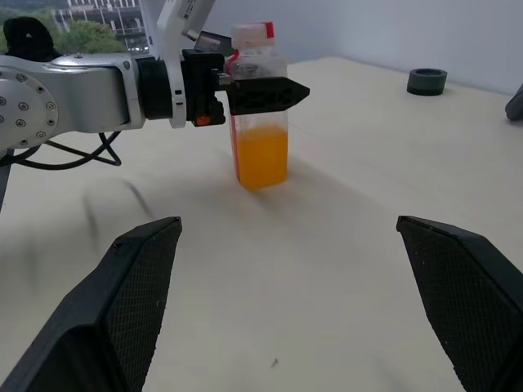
[INFO] true length of the white cap located at (249, 34): 3 cm
[INFO] the white cap located at (249, 34) span across: 2 cm
[INFO] deeper of the white cap located at (249, 34) and the bottle located at (258, 135): the bottle
